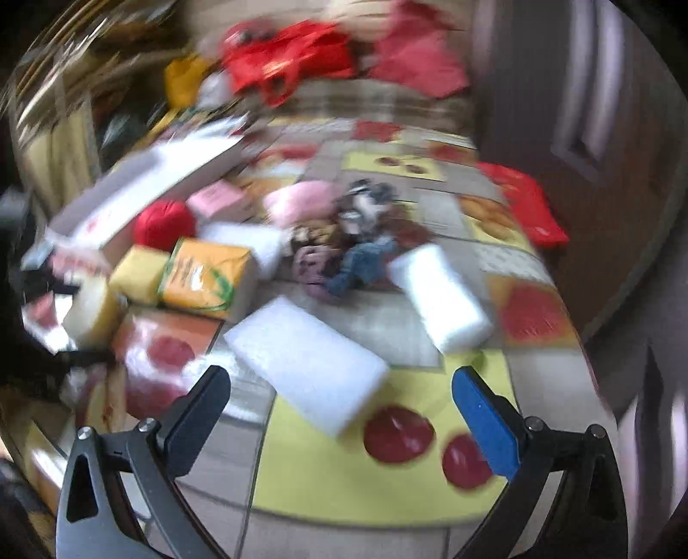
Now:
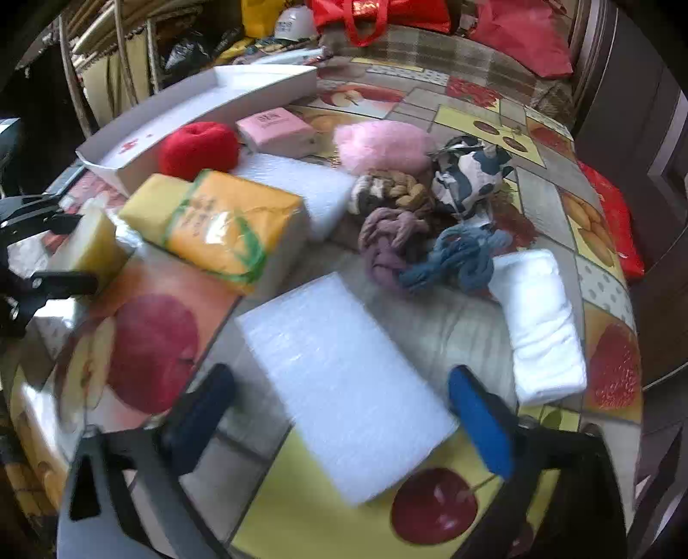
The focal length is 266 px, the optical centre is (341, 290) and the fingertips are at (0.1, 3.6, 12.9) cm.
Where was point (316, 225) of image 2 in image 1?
[263, 268]
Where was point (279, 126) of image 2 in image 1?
[222, 199]
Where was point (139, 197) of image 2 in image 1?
[124, 267]
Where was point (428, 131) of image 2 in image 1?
[335, 179]
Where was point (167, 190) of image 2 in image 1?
[148, 259]
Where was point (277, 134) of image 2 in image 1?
[222, 206]
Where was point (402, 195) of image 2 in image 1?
[321, 235]
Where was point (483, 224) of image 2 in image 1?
[386, 241]
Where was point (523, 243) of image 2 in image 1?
[416, 246]
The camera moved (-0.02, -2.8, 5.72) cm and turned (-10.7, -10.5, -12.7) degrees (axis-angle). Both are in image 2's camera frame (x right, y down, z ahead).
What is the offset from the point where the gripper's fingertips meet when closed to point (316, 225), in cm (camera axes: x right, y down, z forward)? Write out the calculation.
Same point in image 1: (263, 268)
Lens distortion: small
With the camera's turn undone = (263, 268) rotated by (10.7, 10.5, 12.7) degrees = (324, 207)
Parallax in y = 207 − 225 = -18 px
Pixels from centre = 207 − 290 = -83 px
Depth = (focal length × move down − pixels from centre × move ahead) ÷ parallax = (266 × (-2.8) − (-83) × 5.72) ÷ (-18) = (-744.8 − (-474.76)) ÷ (-18) = -270.04 ÷ (-18) = 15.0 cm
Right of the camera ≈ -1.5 cm
Down from the camera ≈ -3.8 cm
From the fingertips = (right, down, depth) − fingertips = (-1.5, -3.8, 15.0) − (0.1, 3.6, 12.9) = (-1.6, -7.4, 2.1) cm
Would the fingertips close on that exact spot? no
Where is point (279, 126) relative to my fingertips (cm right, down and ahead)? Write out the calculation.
Same point in image 1: (222, 199)
Lens distortion: too large to triangulate
Depth ≈ 18.5 cm
Right of the camera ≈ -5.2 cm
Down from the camera ≈ -13.6 cm
From the fingertips = (right, down, depth) − fingertips = (-5.2, -13.6, 18.5) − (0.1, 3.6, 12.9) = (-5.3, -17.2, 5.6) cm
Would the fingertips close on that exact spot? no
